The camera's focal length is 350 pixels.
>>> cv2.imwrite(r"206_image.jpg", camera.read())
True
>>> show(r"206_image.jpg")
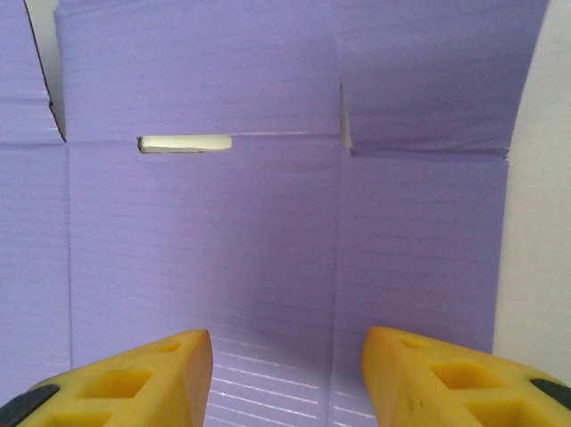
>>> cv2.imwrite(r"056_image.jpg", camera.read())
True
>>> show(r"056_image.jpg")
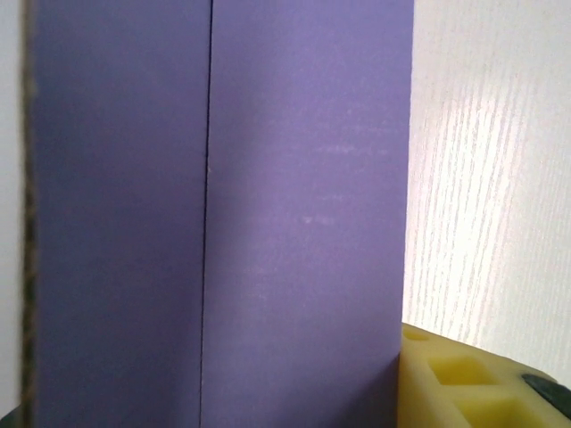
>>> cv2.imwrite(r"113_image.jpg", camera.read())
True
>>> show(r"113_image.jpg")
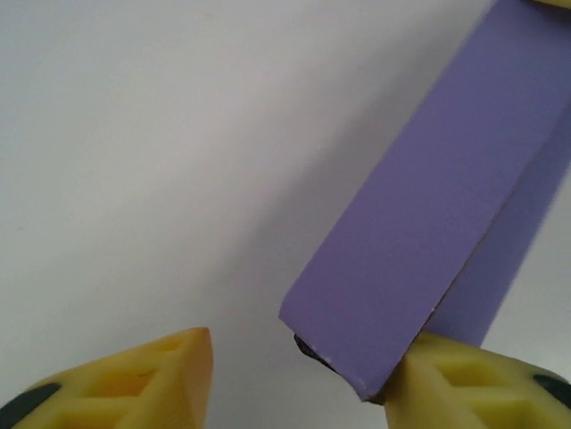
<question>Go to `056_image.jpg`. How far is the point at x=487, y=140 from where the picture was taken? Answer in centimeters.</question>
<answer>~18.5 centimetres</answer>
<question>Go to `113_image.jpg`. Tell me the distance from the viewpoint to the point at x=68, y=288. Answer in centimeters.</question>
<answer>~22.4 centimetres</answer>
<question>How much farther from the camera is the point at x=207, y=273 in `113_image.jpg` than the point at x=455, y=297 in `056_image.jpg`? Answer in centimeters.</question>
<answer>3.5 centimetres</answer>
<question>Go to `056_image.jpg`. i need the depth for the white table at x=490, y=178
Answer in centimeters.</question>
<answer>~18.4 centimetres</answer>
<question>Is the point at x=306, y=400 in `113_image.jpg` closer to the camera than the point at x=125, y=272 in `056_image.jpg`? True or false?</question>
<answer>false</answer>
